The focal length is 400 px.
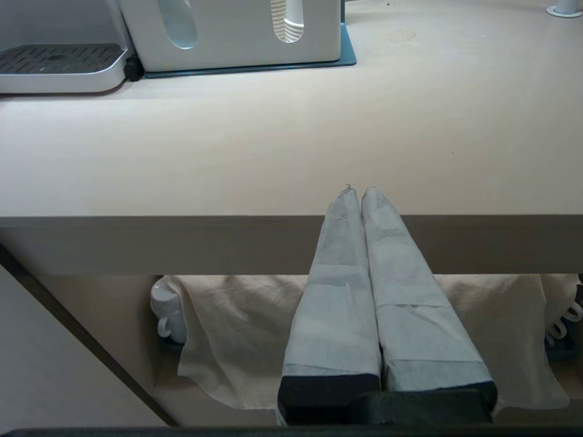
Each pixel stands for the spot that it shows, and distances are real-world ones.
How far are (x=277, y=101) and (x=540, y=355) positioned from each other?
0.604 metres

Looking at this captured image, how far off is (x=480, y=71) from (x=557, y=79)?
9.7 cm

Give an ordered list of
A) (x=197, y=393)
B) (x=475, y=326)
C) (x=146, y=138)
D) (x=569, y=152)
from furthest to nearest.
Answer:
(x=197, y=393)
(x=475, y=326)
(x=146, y=138)
(x=569, y=152)

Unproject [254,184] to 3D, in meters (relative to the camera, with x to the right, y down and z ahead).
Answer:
(-0.035, -0.033, 0.386)

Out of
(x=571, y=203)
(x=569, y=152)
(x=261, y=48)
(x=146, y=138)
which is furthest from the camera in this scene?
(x=261, y=48)

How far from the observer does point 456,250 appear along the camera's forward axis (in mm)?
368

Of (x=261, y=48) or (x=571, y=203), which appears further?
(x=261, y=48)

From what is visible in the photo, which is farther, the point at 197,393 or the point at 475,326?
the point at 197,393

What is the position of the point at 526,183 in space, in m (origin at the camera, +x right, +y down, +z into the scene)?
(0.222, -0.033, 0.355)

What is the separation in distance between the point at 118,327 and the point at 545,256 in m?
0.599

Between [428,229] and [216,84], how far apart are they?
348 mm

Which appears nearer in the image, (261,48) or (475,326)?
(261,48)

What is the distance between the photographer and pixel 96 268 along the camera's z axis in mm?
450

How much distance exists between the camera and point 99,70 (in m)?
0.525

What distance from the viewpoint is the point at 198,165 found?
0.415 metres

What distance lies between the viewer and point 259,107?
487mm

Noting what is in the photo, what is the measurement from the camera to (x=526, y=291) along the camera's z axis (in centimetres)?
60.7

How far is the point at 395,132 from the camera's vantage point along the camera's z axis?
428 mm

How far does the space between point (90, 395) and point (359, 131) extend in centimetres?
64.8

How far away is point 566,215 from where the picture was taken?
0.325 m

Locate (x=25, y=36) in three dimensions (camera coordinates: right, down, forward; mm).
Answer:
(-370, -256, 590)

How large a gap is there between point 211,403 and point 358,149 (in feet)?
1.955

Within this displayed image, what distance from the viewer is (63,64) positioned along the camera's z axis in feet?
1.798
